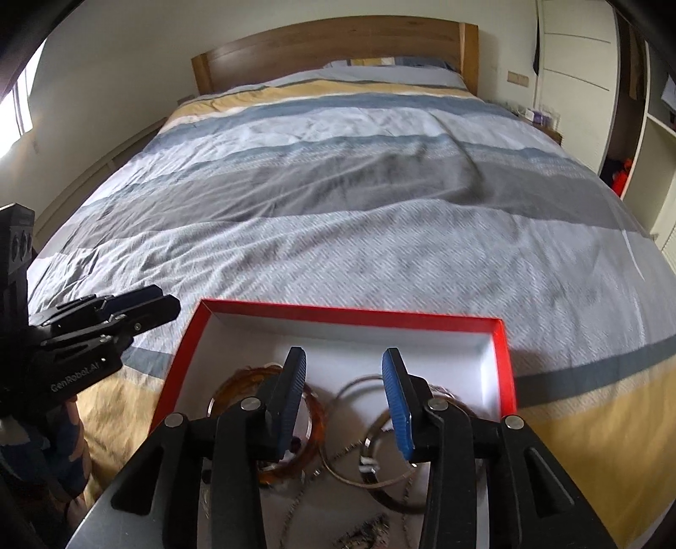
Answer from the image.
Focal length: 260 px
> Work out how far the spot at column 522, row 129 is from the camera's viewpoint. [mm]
495 mm
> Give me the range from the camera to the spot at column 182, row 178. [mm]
435 mm
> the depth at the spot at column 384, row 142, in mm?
400 mm
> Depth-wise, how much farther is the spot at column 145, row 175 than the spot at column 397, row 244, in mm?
308 mm
